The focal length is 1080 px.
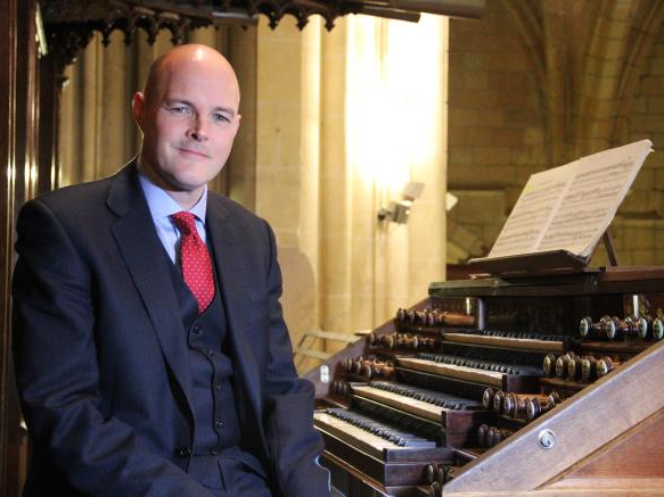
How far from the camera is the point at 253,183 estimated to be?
340 inches

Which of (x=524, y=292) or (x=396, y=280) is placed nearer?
(x=524, y=292)

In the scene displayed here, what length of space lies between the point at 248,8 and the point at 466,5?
1025 mm

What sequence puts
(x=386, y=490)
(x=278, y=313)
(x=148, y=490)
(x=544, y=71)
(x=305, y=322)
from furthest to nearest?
(x=544, y=71) → (x=305, y=322) → (x=386, y=490) → (x=278, y=313) → (x=148, y=490)

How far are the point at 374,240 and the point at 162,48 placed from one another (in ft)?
7.81

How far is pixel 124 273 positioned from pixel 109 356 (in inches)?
6.9

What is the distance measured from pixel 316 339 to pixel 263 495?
6.63 meters

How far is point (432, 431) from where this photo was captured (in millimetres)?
3687

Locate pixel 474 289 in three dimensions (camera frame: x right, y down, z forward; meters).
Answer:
(0.59, 0.17, 4.51)

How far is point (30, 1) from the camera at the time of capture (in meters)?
4.34

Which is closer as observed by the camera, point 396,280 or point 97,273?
point 97,273

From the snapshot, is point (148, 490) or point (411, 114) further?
point (411, 114)

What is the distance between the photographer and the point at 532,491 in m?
2.87

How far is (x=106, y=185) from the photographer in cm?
238

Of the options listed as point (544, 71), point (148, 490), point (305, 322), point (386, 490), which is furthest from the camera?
point (544, 71)

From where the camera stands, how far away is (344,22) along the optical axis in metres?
9.12

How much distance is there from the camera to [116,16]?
17.1ft

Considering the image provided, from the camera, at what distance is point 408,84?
9409 mm

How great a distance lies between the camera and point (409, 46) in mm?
9394

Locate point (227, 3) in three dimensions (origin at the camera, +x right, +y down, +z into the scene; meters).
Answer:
(-0.48, -1.13, 5.01)

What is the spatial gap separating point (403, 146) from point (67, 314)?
734 cm

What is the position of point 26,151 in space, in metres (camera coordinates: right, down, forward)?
(-1.24, -0.39, 4.39)

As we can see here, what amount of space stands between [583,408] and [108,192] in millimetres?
1393
